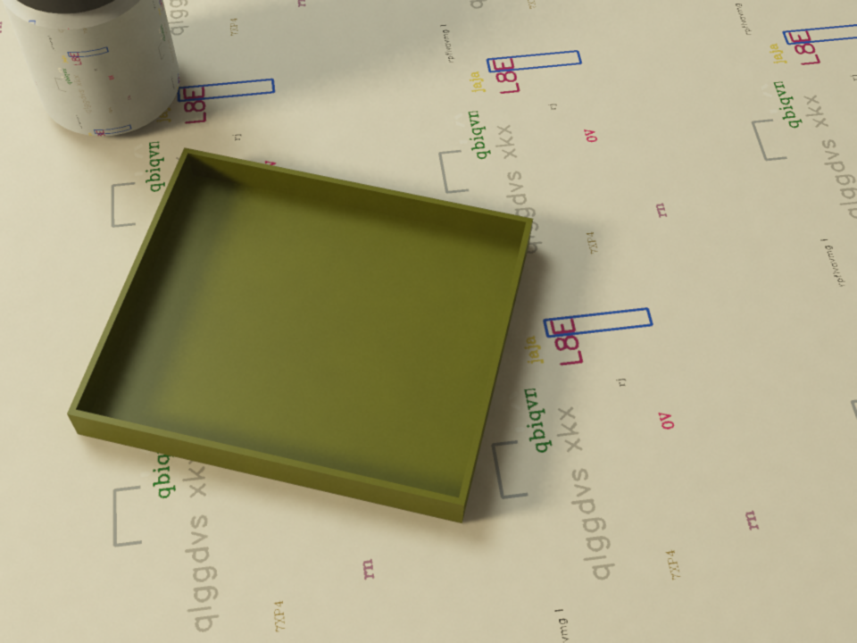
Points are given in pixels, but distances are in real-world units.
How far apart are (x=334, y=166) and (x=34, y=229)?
0.504 ft

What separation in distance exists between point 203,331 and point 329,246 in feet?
0.250

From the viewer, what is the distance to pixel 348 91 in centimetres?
65.5

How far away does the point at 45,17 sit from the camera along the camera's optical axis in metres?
0.562

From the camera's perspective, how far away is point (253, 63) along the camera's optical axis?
664 mm

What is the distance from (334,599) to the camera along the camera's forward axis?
0.510 m

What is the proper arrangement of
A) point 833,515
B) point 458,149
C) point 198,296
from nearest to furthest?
point 833,515
point 198,296
point 458,149

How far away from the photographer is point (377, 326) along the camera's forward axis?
57.6cm

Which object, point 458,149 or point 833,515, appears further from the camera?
point 458,149

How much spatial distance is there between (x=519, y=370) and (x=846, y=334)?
0.523 ft

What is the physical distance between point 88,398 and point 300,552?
11.9 cm

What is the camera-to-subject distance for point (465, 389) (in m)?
0.559

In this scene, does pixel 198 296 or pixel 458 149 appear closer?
pixel 198 296

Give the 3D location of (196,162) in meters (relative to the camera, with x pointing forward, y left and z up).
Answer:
(0.611, 0.117, 0.080)

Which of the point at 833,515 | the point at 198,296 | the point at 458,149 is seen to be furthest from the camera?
the point at 458,149

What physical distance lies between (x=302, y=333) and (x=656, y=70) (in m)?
0.252

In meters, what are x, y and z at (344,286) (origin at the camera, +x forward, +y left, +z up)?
(0.587, 0.041, 0.017)

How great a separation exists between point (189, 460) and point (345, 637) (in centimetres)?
10.7

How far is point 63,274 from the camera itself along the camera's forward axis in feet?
1.940

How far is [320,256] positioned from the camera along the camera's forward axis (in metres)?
0.596

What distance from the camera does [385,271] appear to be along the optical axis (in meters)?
0.592

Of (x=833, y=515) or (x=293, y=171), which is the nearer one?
(x=833, y=515)

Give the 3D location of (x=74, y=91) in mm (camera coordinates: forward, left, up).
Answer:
(600, 175, 114)
